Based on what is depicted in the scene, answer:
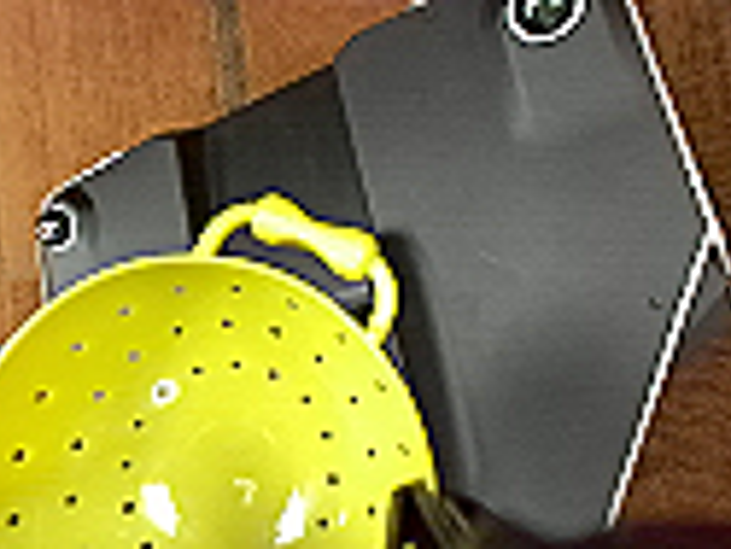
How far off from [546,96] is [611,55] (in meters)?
0.050

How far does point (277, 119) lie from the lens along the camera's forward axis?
21.42 inches

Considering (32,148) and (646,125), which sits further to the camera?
(32,148)

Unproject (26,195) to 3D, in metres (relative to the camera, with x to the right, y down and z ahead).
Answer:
(-0.659, -0.154, 1.007)

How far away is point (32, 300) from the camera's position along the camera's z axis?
1.020 meters

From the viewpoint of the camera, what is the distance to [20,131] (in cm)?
100.6

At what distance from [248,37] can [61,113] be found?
41.6cm

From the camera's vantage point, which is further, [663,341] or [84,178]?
[84,178]

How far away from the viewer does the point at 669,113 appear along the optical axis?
37.8cm

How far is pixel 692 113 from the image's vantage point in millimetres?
615

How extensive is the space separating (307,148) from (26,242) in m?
0.787

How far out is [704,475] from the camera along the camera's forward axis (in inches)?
24.34

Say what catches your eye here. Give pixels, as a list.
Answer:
- yellow perforated bowl (184, 429)

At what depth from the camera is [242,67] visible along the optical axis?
823mm

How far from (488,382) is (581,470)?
0.299 ft

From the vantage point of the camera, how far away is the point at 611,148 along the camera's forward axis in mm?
393

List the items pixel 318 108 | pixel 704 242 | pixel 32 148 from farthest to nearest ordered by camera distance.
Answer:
pixel 32 148 → pixel 318 108 → pixel 704 242

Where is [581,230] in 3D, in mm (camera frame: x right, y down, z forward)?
(162, -33, 401)
